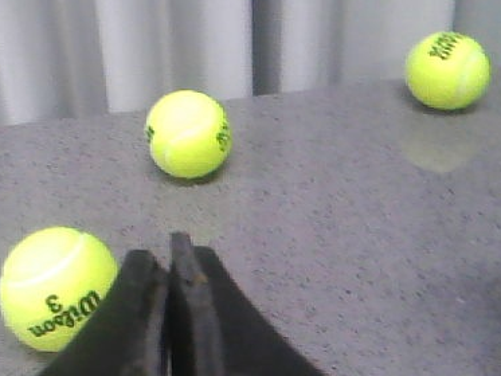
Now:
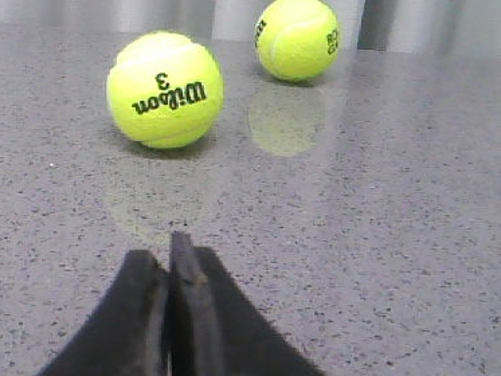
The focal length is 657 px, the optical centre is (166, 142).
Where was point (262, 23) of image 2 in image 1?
[150, 129]
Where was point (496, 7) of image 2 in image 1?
[377, 25]
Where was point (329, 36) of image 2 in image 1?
[220, 136]
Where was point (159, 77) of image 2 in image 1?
[51, 294]
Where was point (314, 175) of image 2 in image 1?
hidden
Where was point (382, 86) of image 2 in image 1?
[280, 160]
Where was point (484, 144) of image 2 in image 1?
[382, 239]
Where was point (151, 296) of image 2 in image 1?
on the gripper
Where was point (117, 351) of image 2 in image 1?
on the gripper
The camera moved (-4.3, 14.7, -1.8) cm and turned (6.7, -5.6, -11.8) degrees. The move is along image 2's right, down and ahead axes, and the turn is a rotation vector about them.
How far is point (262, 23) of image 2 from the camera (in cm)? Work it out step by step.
Match in image 1: (150, 129)
Lens distortion: small
Corrected for the turn = (150, 129) rotated by (-6.7, 5.6, 11.8) degrees = (209, 209)
Disparity in y = 209 - 23 = 186 px
Pixels from centre = 209 - 142 = 67 px
Depth = (focal length · move down - pixels from centre · move ahead) / disparity = (657 · 14.7 - 67 · (-1.8)) / 186 = (9657.9 - (-120.6)) / 186 = 9778.5 / 186 = 52.6 cm
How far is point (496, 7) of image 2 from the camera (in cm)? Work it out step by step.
Match in image 1: (377, 25)
Lens distortion: small
Corrected for the turn = (377, 25) rotated by (-6.7, 5.6, 11.8) degrees = (460, 153)
Disparity in y = 153 - 7 = 146 px
Pixels from centre = 153 - 142 = 11 px
Depth = (focal length · move down - pixels from centre · move ahead) / disparity = (657 · 14.7 - 11 · (-1.8)) / 146 = (9657.9 - (-19.8)) / 146 = 9677.7 / 146 = 66.3 cm
